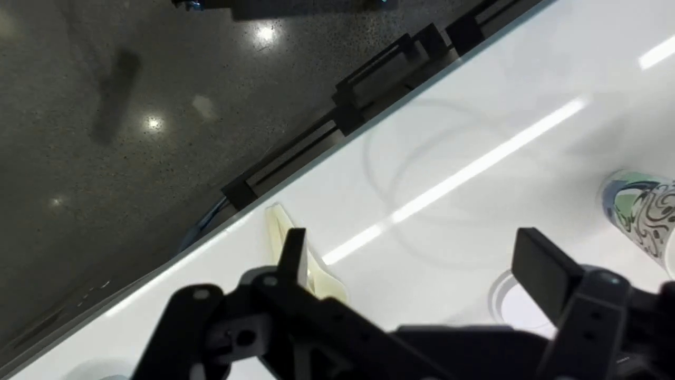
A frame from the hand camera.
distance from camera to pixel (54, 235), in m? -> Approximately 1.426 m
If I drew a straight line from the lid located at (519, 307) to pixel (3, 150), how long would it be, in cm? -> Approximately 163.5 cm
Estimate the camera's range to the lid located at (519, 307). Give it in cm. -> Approximately 46.0 cm
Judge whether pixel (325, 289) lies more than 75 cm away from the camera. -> No
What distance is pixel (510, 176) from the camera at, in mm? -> Approximately 411 mm
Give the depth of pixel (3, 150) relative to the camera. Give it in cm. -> Approximately 132.1 cm
